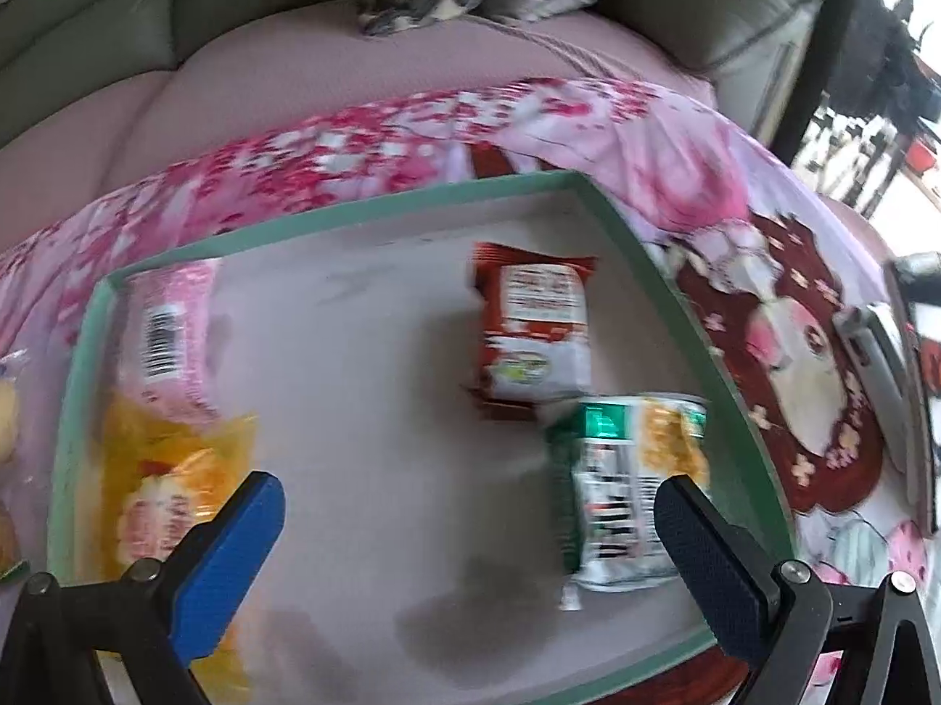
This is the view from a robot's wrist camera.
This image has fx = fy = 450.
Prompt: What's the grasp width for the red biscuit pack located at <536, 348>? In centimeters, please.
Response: About 4.2 centimeters

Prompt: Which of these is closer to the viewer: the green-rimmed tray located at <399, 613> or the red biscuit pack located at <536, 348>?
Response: The green-rimmed tray

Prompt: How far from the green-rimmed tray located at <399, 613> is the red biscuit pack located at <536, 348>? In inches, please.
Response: About 4.4 inches

